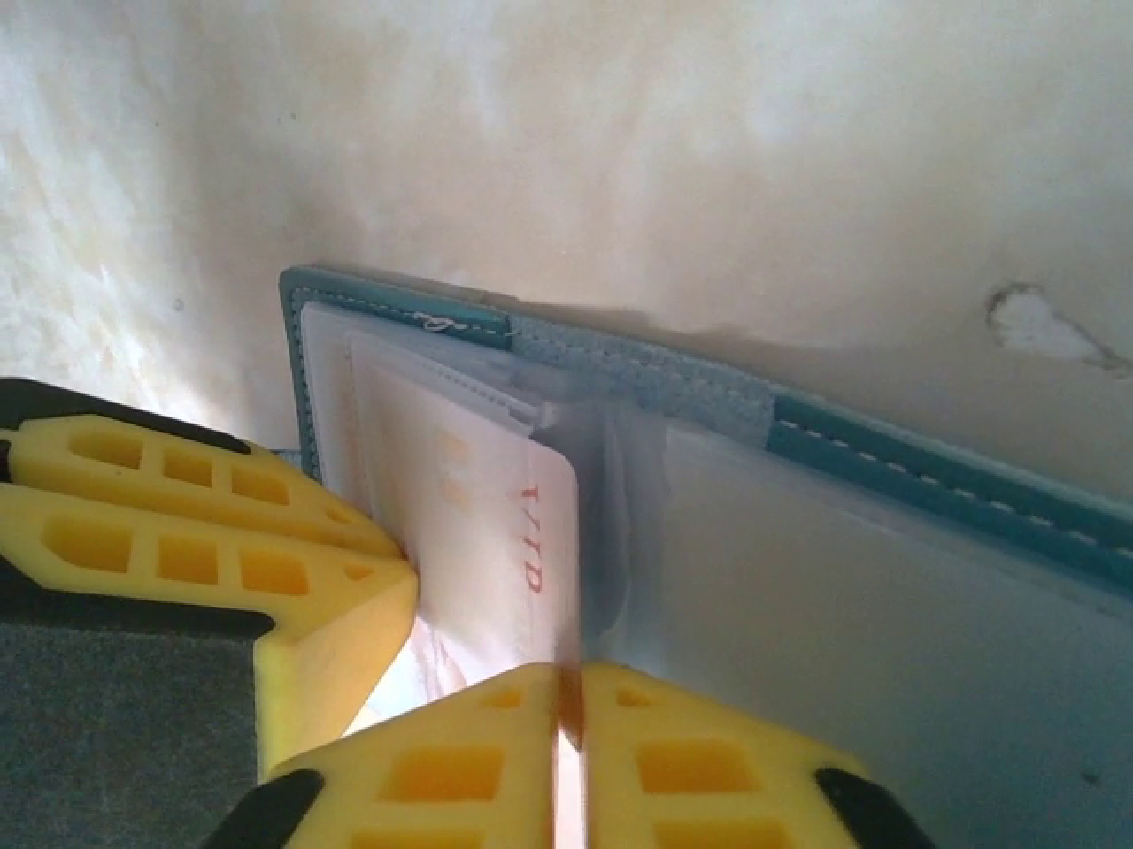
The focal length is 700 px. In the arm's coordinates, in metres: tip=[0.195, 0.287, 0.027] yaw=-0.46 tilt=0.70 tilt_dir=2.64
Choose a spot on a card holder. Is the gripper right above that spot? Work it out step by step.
Card holder: pixel (894, 593)
Where the gripper would land: (630, 641)
Offset right in the image ≈ 0.032 m
Offset up in the image ≈ 0.023 m
Image right, in the arm's axes = (cos(yaw), sin(yaw)) = (cos(-0.46), sin(-0.46)) = (0.896, -0.444)
Image up, in the arm's axes = (-sin(yaw), cos(yaw)) = (0.444, 0.896)
Move = offset right × image right + offset up × image up = 0.032 × (0.896, -0.444) + 0.023 × (0.444, 0.896) = (0.039, 0.006) m
Target = tip + move = (0.195, 0.287) + (0.039, 0.006) = (0.234, 0.293) m
Distance to move = √(0.039² + 0.006²) = 0.039 m
Lined up (within 0.02 m)? 0.039 ≥ 0.02, so no
